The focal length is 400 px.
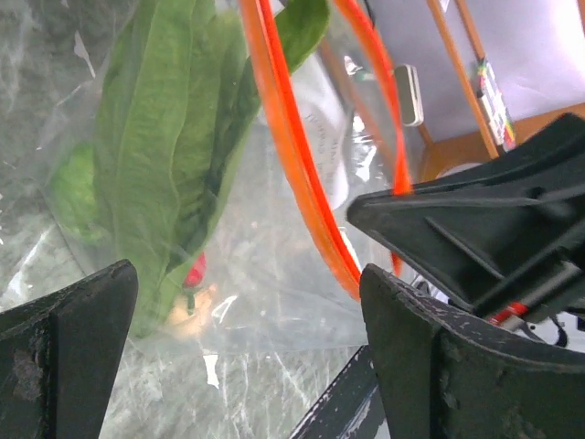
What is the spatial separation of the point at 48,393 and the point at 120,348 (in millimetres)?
43

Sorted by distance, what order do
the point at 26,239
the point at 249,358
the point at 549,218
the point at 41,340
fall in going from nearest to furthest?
the point at 41,340, the point at 549,218, the point at 26,239, the point at 249,358

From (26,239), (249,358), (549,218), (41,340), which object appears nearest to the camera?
(41,340)

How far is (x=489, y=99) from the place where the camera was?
61.1 centimetres

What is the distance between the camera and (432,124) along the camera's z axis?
80.3 cm

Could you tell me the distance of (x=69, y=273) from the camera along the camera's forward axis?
0.274 m

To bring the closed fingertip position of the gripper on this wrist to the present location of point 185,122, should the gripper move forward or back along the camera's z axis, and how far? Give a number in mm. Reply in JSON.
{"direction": "forward", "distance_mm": 34}

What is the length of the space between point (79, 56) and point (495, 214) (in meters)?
0.315

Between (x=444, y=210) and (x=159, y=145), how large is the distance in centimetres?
14.1

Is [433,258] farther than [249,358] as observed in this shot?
No

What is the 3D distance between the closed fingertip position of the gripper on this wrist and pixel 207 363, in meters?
0.243

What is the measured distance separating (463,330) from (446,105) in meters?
0.774

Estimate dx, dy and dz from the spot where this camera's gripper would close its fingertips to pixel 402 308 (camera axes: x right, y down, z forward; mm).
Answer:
(46, 4, -46)

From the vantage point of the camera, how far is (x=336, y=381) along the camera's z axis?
0.499 meters

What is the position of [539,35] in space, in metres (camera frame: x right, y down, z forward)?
(0.395, -0.296, 0.661)

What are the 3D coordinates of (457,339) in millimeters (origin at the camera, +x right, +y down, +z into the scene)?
(32, 23, 79)

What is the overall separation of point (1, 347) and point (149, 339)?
0.859ft

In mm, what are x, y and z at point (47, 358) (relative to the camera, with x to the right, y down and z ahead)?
(-54, 30, 82)

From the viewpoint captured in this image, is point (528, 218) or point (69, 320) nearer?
point (69, 320)

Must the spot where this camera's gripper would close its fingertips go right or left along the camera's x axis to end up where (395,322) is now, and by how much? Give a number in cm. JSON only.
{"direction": "right", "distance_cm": 4.5}

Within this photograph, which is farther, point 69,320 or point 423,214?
point 423,214

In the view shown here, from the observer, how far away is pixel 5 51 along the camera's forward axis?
260 millimetres

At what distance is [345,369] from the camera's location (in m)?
0.517

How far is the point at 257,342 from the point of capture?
405 mm

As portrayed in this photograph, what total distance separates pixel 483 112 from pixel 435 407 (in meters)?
0.601

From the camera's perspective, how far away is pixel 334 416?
483mm

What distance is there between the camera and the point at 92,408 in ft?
0.345
